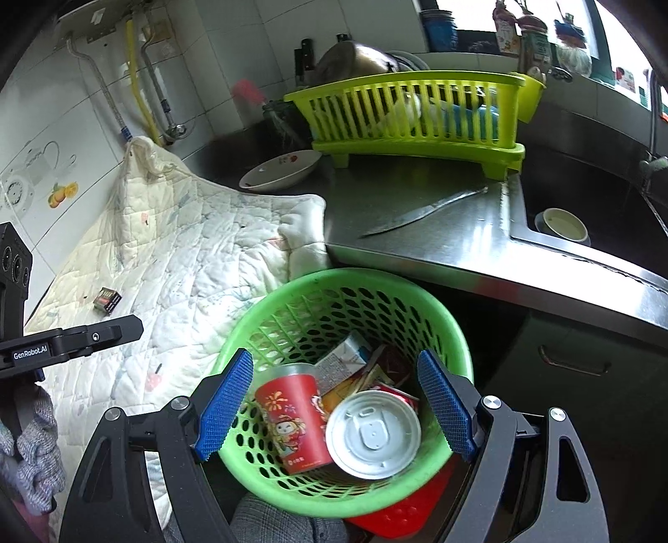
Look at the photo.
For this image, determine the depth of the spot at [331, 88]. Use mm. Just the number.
336
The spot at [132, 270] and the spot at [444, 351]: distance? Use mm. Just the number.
587
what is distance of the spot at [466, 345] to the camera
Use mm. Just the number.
208
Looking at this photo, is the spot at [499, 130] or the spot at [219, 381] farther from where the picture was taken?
spot at [499, 130]
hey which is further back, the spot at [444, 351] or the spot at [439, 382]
spot at [444, 351]
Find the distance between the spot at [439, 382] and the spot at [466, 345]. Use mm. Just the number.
147
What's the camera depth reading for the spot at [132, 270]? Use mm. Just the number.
431
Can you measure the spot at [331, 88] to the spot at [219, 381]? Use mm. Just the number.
441
